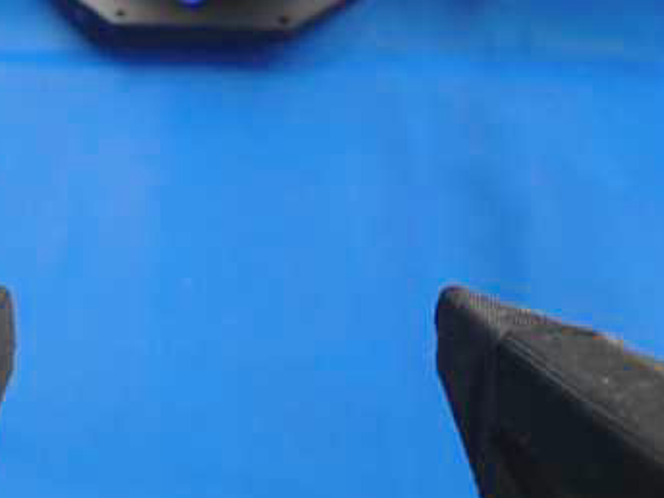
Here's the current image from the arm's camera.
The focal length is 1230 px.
pixel <284, 300> distance from viewpoint: 500 millimetres.
farther item, pixel <396, 392> vs pixel <516, 394>: Pixel <396, 392>.
estimated 3D distance, pixel <4, 444> to pixel <448, 473>: 164 millimetres.
depth order pixel <224, 377> vs pixel <475, 68> - farther: Pixel <475, 68>.
camera range to pixel <448, 473>: 457 millimetres.
depth reading for pixel <4, 444>: 441 millimetres.
